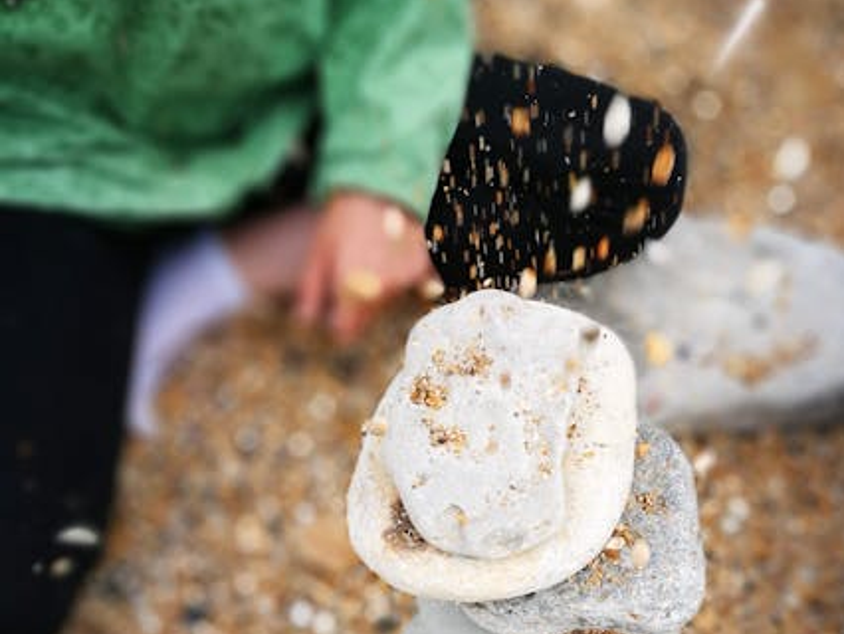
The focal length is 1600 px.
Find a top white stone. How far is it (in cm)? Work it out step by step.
Location: (496, 450)
Opposite edges: (405, 589), (579, 316)
Span in pixels = sqrt((579 - 405)^2 + (589 - 316)^2) = 324 px
True span ≈ 14.2 cm
Distance from the camera = focal length * true span / span in pixels = 1600 * 14.2 / 324 = 70.1 cm
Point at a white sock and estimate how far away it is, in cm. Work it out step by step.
Location: (179, 317)
Opposite edges: (127, 424), (218, 238)
Span in pixels = sqrt((218 - 127)^2 + (424 - 238)^2) = 207 px
True span ≈ 15.1 cm
Distance from the camera = focal length * true span / span in pixels = 1600 * 15.1 / 207 = 116.7 cm
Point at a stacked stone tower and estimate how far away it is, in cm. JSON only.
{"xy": [527, 613], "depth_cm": 73.3}
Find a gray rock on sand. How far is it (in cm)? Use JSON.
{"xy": [765, 327], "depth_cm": 106.6}
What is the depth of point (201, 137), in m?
1.082
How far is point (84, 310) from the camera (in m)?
1.058
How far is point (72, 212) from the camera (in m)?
1.057
